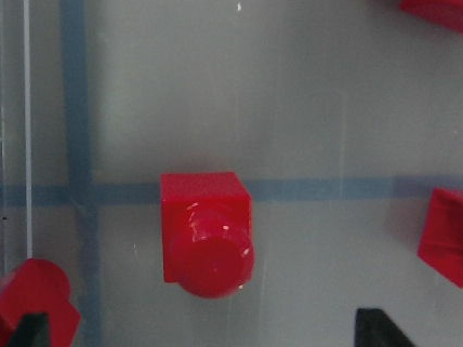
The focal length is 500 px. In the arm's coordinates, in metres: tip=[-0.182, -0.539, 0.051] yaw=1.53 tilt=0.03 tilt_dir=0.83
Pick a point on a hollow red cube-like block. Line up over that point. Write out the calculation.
Hollow red cube-like block: at (461, 244)
Where the gripper would land: (186, 256)
Gap right in the picture ≈ 0.104 m
Gap up in the picture ≈ 0.012 m
Picture right, in the arm's axes = (cos(yaw), sin(yaw)) = (cos(1.53), sin(1.53)) = (0.041, 0.999)
Picture up, in the arm's axes = (-sin(yaw), cos(yaw)) = (-0.999, 0.041)
Move = gap right × picture right + gap up × picture up = 0.104 × (0.041, 0.999) + 0.012 × (-0.999, 0.041) = (-0.008, 0.104) m
Goal = tip + move = (-0.182, -0.539) + (-0.008, 0.104) = (-0.190, -0.435) m
Distance to move = √((-0.008)² + 0.104²) = 0.104 m
Lined up before moving (within 0.02 m)? 0.104 ≥ 0.02, so no
